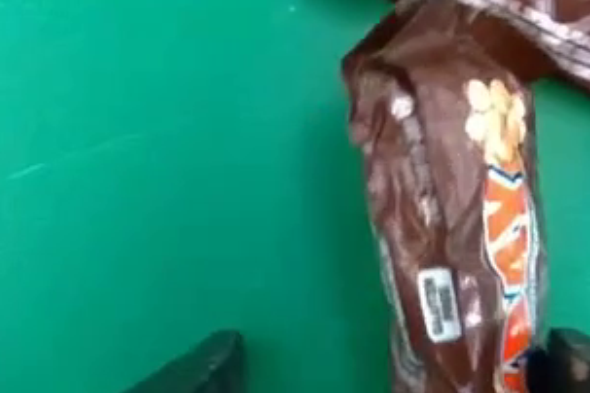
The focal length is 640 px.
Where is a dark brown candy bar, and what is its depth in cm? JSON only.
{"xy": [439, 100], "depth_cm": 8.6}
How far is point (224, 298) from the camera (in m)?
0.109
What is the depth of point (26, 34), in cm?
10.4
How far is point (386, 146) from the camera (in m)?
0.088
